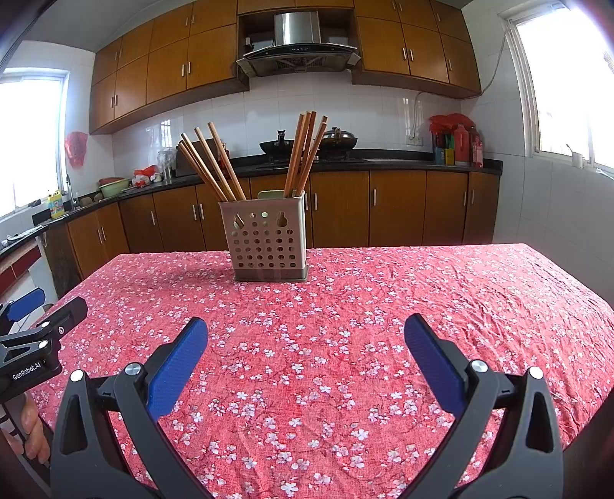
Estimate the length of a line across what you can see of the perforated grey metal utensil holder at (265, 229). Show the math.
Real span ≈ 12.6 cm
Opposite edges: (226, 239), (305, 235)
Apparent span = √((305 − 226)² + (239 − 235)²) = 79 px
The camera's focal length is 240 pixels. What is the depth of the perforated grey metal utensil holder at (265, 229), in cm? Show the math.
Depth = focal length × real span / apparent span = 240 × 12.6 / 79 = 38.3 cm
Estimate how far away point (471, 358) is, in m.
0.193
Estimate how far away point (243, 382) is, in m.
0.202
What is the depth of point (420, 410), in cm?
15.5
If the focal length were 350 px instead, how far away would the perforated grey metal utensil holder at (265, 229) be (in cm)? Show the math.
Depth = focal length × real span / apparent span = 350 × 12.6 / 79 = 55.8 cm
